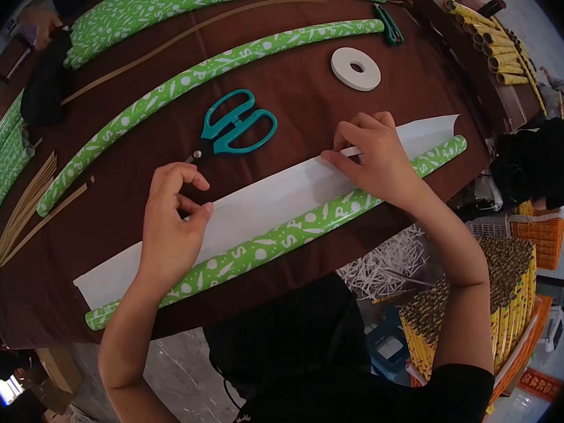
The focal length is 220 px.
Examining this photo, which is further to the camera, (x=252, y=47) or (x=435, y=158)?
(x=435, y=158)

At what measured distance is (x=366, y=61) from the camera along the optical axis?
0.269m

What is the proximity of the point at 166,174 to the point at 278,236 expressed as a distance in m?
0.132

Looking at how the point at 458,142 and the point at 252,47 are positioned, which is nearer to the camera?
the point at 252,47

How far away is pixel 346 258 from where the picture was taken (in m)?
0.278

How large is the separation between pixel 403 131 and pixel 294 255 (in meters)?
0.246

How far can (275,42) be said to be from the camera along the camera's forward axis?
0.765ft

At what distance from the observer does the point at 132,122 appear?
21.4 cm

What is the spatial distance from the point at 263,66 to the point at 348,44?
6.28 inches

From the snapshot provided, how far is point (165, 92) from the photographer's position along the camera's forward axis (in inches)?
8.47

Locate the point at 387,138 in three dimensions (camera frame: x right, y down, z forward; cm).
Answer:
(11.1, -7.6, 19.9)

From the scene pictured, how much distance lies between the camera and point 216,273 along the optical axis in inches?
8.68

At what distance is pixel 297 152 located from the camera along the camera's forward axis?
266 mm

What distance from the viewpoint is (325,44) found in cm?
27.1

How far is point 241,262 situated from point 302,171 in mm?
128

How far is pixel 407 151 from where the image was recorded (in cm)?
28.9

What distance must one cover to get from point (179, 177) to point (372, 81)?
0.305m

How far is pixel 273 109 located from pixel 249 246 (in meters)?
0.176

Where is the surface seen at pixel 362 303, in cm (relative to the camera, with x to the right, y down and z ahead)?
(45.5, 51.6, 107.5)

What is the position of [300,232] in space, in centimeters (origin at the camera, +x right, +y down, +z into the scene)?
(2.0, 2.2, 23.3)
